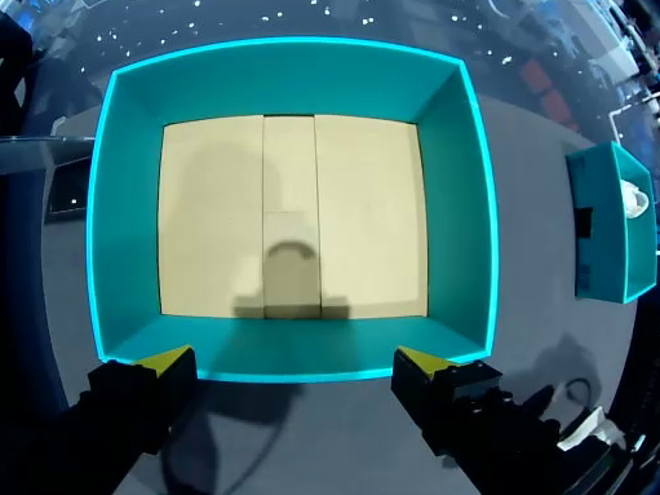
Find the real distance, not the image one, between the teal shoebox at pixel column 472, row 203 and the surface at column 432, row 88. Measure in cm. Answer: ~14.2 centimetres
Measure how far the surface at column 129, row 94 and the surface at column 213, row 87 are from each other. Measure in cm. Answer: Just about 10.0 centimetres.
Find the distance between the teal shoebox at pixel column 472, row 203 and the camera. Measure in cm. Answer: 24.6 centimetres from the camera.
